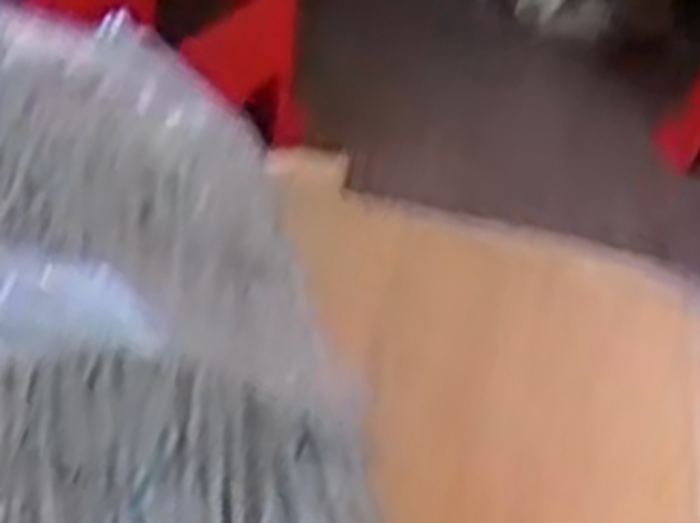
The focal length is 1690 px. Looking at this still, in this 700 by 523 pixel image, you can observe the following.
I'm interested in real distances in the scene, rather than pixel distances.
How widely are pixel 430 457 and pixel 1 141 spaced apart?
0.14m

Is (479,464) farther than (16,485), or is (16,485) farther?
(479,464)

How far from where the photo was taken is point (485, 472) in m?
0.41

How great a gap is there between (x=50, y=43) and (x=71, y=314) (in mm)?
125

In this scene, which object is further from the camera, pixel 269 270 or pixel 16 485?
pixel 269 270

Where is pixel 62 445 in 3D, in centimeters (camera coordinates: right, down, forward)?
(-6.1, 3.9, 35.8)

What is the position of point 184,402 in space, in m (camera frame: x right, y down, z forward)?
(-0.036, 0.031, 0.368)

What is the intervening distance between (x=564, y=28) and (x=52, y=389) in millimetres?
1758

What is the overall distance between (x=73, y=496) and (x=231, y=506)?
0.109 ft

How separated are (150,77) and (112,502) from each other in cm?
17.2

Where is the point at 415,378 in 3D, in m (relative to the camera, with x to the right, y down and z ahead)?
(0.016, 0.029, 0.422)

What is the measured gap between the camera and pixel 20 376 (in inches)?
14.35

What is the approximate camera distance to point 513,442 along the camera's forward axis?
0.41 meters

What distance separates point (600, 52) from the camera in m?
2.09

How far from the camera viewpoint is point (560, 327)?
1.501 ft

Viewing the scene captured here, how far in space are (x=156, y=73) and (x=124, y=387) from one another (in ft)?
0.48

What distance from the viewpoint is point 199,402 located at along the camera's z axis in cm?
36.9

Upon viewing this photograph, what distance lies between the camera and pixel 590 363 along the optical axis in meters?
0.45

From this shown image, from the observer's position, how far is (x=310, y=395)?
1.278 feet

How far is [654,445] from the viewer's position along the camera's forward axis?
426 millimetres
